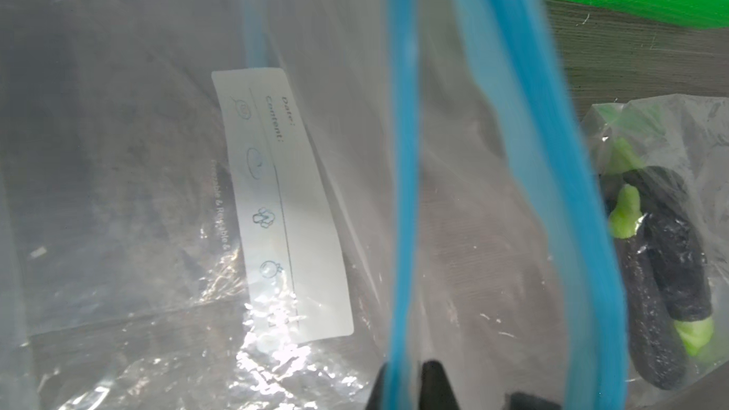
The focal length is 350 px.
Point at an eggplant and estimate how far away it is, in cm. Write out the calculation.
Position in the image: (660, 357)
Opposite edges: (614, 209), (668, 389)
Span in pixels = √((668 − 614)² + (389 − 209)²) = 188 px
Real span ≈ 14.0 cm
Distance from the camera = focal length × real span / span in pixels = 350 × 14.0 / 188 = 26.1 cm
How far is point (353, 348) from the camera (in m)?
0.219
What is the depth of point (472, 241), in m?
0.255
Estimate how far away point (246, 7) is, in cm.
19.0
